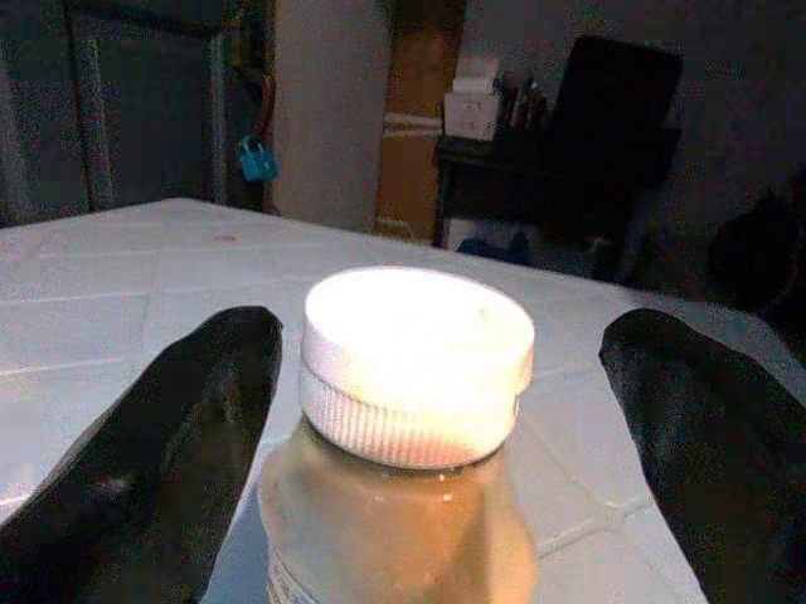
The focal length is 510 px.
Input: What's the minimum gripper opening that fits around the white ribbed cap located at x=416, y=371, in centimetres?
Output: 3.9 cm
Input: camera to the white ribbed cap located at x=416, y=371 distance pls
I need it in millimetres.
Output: 75 mm
